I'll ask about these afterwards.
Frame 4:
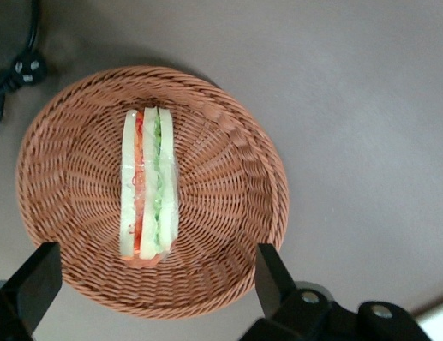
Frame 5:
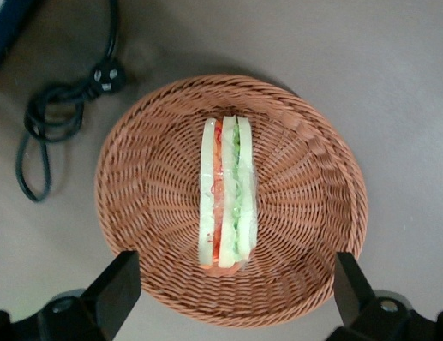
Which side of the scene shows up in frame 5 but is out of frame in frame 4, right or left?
Left.

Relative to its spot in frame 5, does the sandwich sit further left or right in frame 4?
Left.

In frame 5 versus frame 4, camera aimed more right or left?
Left.

